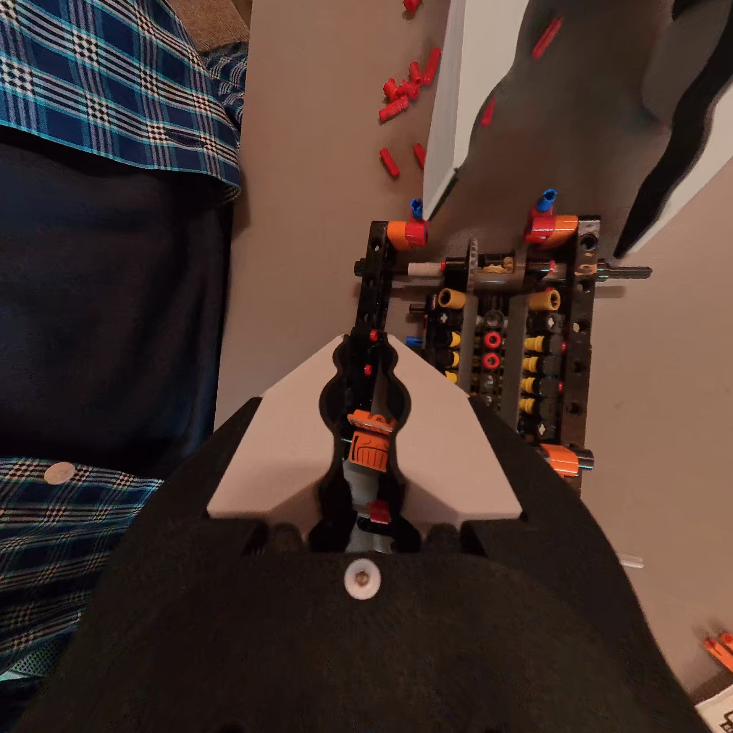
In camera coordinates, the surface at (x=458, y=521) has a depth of 6.2 cm.
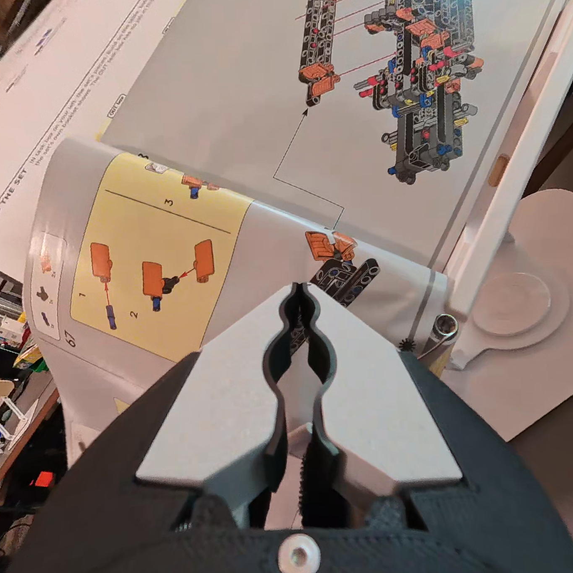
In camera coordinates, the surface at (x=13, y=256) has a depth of 18.6 cm.
